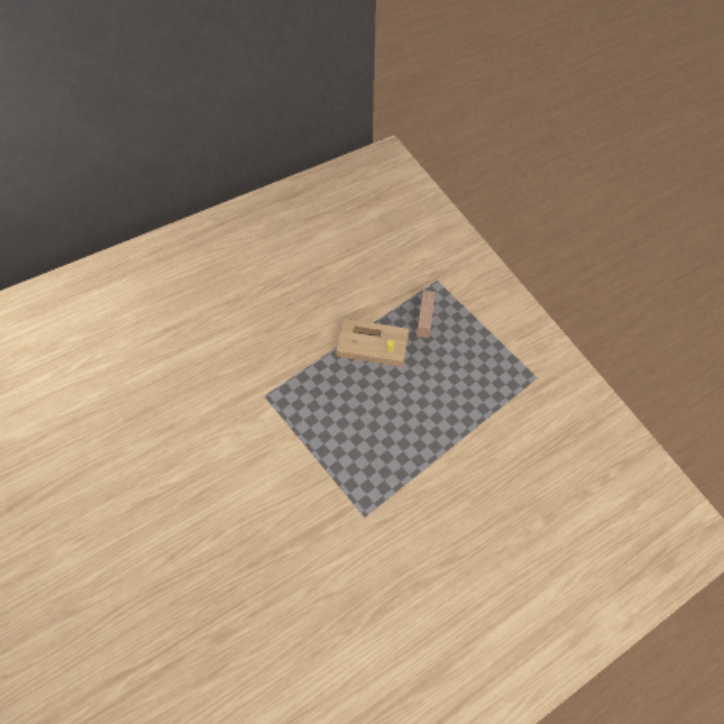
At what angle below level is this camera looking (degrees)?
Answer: 61 deg
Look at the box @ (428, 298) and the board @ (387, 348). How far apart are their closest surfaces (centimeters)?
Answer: 1.4 cm
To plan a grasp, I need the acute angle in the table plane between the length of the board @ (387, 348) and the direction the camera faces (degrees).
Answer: 80 deg
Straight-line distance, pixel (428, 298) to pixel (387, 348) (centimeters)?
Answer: 11.9 cm
